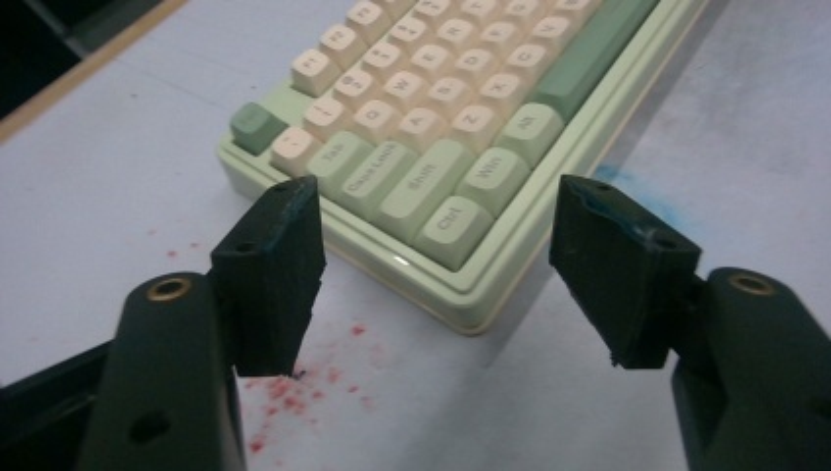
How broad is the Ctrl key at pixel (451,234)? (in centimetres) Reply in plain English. The Ctrl key at pixel (451,234) measures 1.6 centimeters across.
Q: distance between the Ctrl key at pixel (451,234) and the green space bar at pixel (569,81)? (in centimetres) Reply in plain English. Between the Ctrl key at pixel (451,234) and the green space bar at pixel (569,81), the distance is 7.6 centimeters.
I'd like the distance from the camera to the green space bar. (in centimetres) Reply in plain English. In camera coordinates, the green space bar has a depth of 15.6 centimeters.
